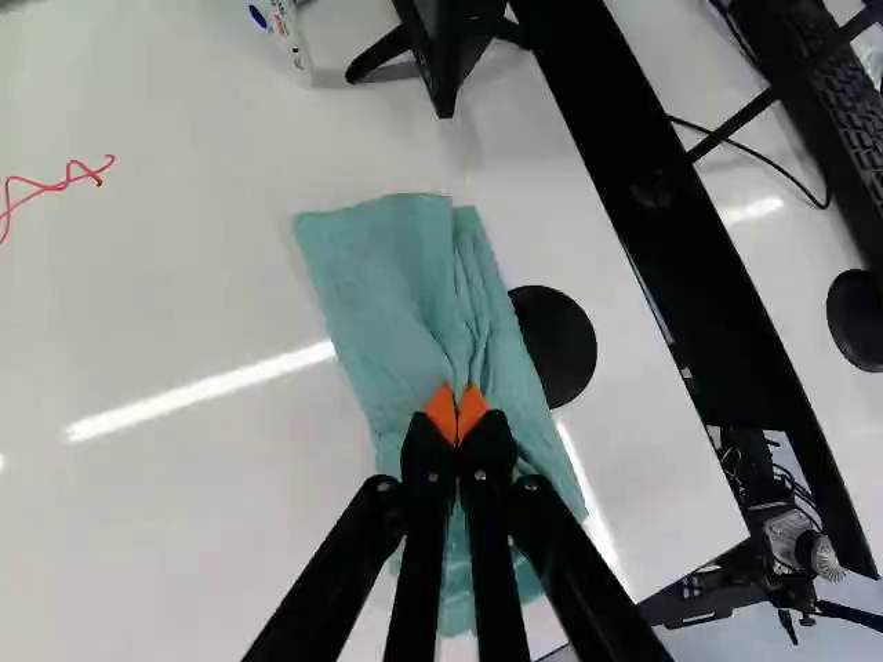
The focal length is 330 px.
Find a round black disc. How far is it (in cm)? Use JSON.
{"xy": [555, 349], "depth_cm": 23.9}
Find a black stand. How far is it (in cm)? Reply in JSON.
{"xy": [444, 47], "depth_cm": 17.1}
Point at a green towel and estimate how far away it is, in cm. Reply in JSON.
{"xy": [375, 269], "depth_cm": 21.5}
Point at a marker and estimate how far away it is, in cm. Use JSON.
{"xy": [287, 31], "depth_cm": 20.6}
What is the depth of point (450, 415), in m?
0.16
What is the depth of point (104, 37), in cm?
23.3
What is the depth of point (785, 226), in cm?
27.3
